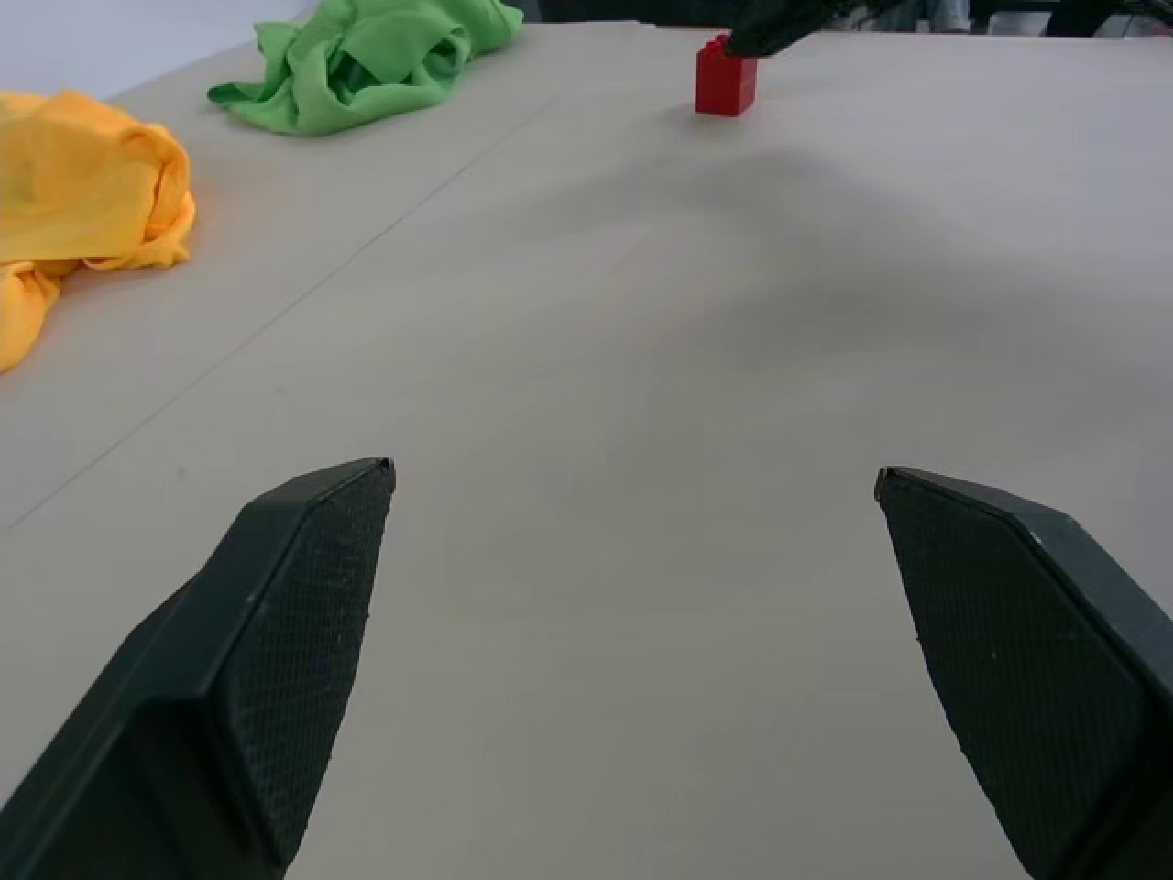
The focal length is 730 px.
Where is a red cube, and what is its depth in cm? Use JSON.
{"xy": [728, 77], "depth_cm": 45.6}
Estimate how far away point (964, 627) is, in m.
0.08
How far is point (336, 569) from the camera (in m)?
0.08
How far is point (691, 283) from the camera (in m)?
0.32
